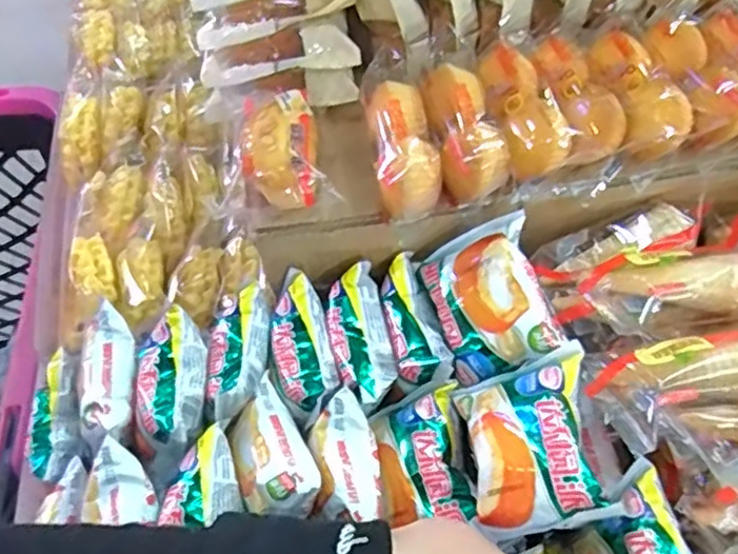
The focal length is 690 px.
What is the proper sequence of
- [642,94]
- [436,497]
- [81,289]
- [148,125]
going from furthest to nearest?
[148,125]
[81,289]
[642,94]
[436,497]

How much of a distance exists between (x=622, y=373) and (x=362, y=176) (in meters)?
0.199

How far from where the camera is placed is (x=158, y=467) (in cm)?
43.0

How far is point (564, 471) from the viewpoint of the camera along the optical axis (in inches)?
13.42

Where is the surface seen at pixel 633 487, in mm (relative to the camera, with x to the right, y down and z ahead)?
(141, 112, 370)

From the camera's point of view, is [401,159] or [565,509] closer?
[565,509]

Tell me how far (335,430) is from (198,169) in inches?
11.40

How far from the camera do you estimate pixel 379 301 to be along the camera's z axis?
448mm

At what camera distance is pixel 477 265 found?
1.370 ft

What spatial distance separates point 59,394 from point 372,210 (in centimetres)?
24.0

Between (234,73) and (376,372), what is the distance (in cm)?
22.1

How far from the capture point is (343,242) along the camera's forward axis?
0.447 metres

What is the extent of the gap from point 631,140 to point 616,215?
0.052m

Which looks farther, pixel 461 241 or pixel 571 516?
pixel 461 241

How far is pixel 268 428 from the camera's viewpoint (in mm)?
401

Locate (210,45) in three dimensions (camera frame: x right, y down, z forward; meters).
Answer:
(-0.103, -0.150, 0.452)

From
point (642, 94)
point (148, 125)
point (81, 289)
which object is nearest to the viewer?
point (642, 94)

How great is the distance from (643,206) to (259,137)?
256 mm

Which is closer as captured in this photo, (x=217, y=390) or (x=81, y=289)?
(x=217, y=390)

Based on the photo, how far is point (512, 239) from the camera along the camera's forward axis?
16.39 inches

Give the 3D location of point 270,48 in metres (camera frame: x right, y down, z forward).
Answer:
(-0.065, -0.150, 0.458)

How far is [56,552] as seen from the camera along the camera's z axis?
0.272 metres

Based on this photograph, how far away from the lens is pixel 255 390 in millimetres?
417
